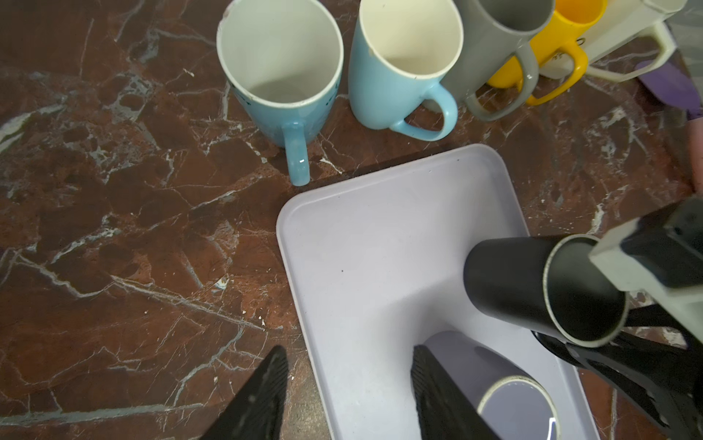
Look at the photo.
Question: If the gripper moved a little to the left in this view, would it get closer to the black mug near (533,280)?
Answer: no

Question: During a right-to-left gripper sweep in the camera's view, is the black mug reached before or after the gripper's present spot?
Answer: before

